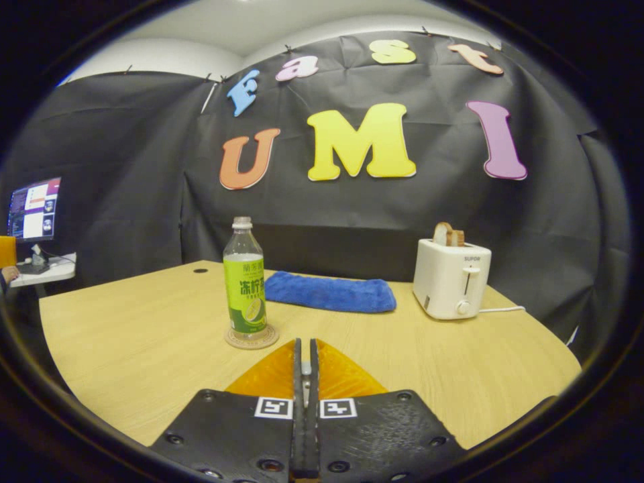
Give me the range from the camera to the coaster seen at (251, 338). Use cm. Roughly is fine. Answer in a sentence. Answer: Along the camera's viewing axis, the coaster seen at (251, 338) is 29cm out.
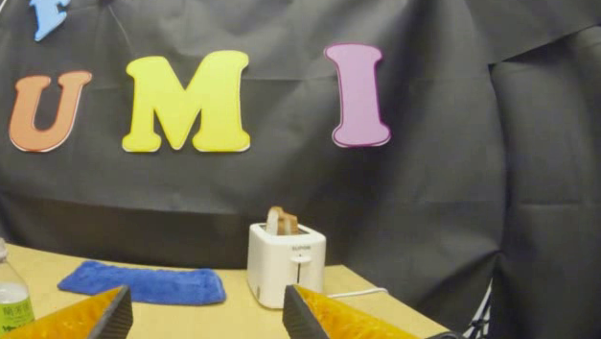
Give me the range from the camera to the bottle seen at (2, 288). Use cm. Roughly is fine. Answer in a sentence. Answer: Along the camera's viewing axis, the bottle seen at (2, 288) is 15cm out.
